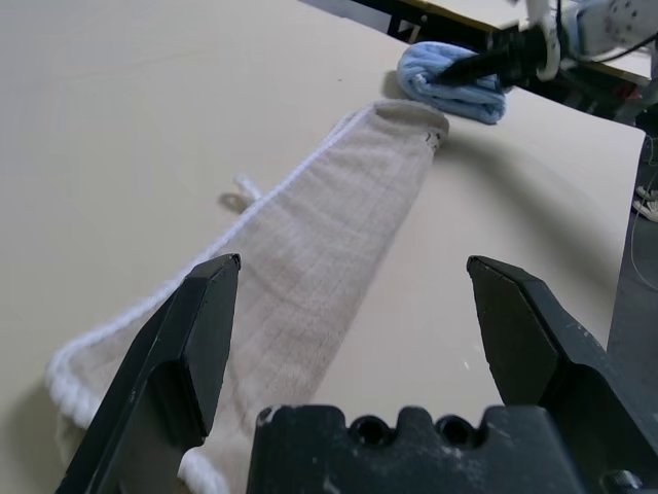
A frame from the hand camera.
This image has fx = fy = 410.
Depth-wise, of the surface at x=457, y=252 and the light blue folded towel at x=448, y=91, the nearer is the surface at x=457, y=252.
